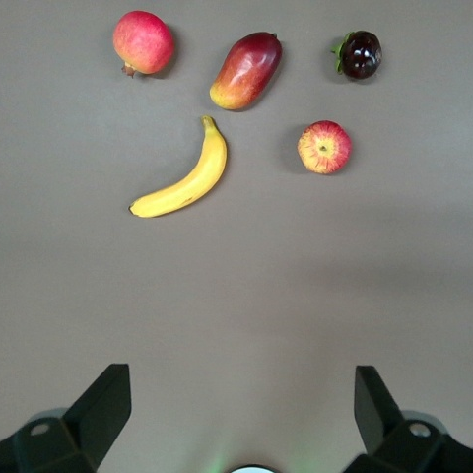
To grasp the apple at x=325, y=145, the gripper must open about 0.071 meters.
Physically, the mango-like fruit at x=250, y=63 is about 0.112 meters in length.
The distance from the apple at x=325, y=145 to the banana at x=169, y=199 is 0.244 meters.
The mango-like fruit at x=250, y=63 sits 0.515 meters from the camera.
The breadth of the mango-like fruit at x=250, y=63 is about 0.068 meters.
